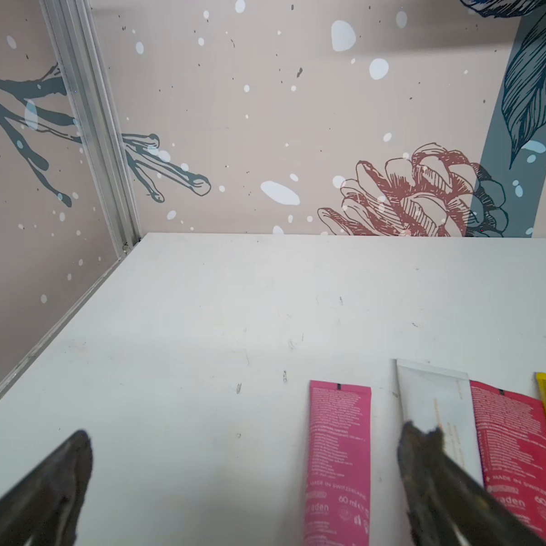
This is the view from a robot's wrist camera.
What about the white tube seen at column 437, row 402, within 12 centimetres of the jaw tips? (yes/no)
No
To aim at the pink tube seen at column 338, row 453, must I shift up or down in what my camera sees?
down
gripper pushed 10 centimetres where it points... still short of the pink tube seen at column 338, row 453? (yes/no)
No
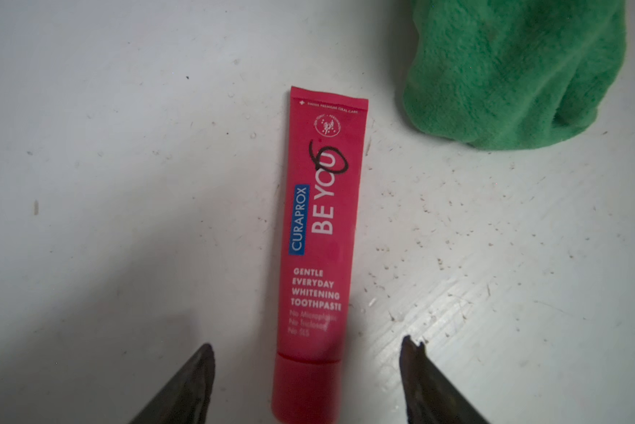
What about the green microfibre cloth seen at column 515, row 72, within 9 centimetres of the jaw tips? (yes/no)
No
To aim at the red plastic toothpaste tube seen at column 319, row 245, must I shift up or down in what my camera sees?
up
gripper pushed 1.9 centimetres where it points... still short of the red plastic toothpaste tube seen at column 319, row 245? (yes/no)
Yes
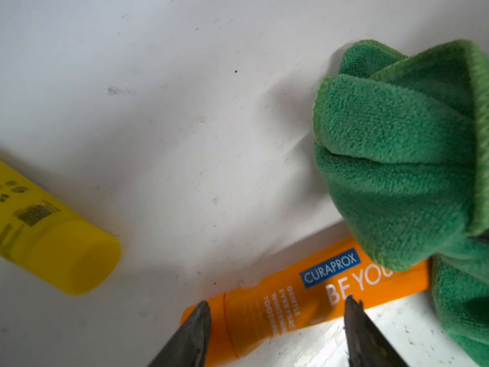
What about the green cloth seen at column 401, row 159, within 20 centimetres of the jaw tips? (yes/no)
Yes
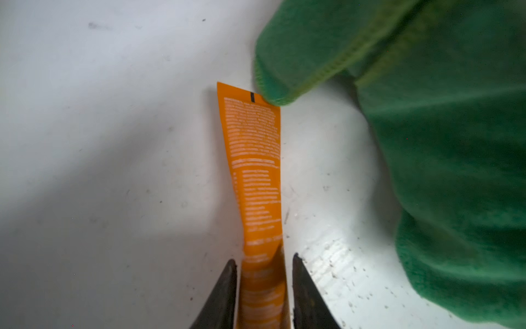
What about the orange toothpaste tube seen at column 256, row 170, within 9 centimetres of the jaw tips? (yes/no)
Yes
